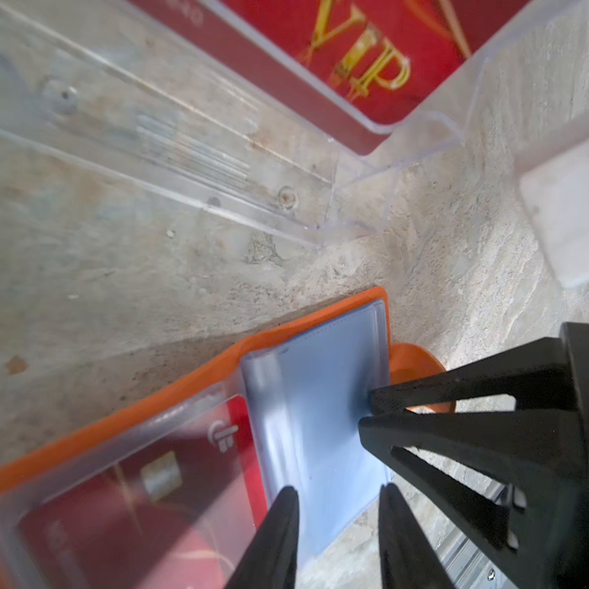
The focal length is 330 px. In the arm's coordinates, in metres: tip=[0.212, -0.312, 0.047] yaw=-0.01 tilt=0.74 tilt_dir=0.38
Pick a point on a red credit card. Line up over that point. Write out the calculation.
Red credit card: pixel (159, 520)
Spot straight below the gripper: (274, 449)
Gap right in the image: about -0.038 m
Gap up in the image: about -0.003 m
Image right, in the arm's axes = (cos(yaw), sin(yaw)) = (cos(-0.01), sin(-0.01)) = (1.000, -0.010)
Image up, in the arm's axes = (-sin(yaw), cos(yaw)) = (0.010, 1.000)
Move = gap right * image right + gap up * image up = -0.038 * (1.000, -0.010) + (-0.003) * (0.010, 1.000) = (-0.038, -0.003) m
New position = tip + move = (0.212, -0.312) + (-0.038, -0.003) = (0.174, -0.315) m
Length of the move = sqrt((-0.038)^2 + (-0.003)^2) = 0.038 m
Already lined up (within 0.02 m)? 0.038 >= 0.02, so no
